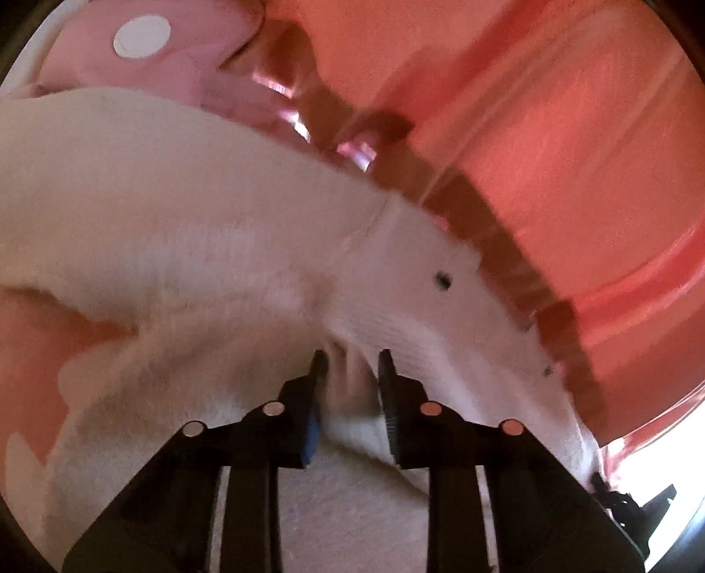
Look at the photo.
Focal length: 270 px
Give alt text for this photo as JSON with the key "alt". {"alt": "A black two-fingered gripper over a soft off-white cloth, with shiny orange-red fabric behind it"}
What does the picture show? A black two-fingered gripper is at a fold in a soft off-white fabric item, with shiny orange-red fabric behind it.
At what distance from the camera does point (158, 222) appear? Use cm. ~11.3 centimetres
what is distance of point (293, 88) to the camera
Use cm. ~20.3 centimetres
which is nearer, point (130, 256) or the white fleecy garment at (175, 221) point (130, 256)
What depth would a depth sensor at the camera report for the point at (551, 132)? Use cm. ~15.3 centimetres
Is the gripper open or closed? Partly open
